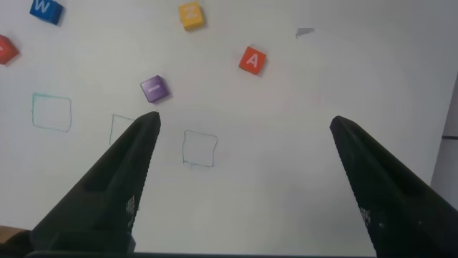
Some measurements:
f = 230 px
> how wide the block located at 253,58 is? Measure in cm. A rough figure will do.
3 cm.
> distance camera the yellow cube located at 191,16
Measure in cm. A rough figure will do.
33 cm.
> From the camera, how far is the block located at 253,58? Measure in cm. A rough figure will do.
33 cm.
